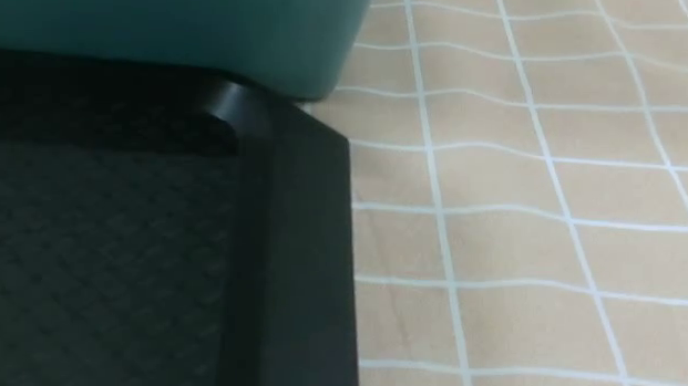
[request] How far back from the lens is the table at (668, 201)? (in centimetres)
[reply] 40 cm
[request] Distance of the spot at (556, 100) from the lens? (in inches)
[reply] 18 in
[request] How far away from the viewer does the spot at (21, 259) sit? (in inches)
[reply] 13 in
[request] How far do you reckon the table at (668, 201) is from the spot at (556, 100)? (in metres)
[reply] 0.08 m
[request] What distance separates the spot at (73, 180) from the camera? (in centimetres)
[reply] 36 cm
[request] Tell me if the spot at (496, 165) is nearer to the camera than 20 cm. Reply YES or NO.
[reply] NO
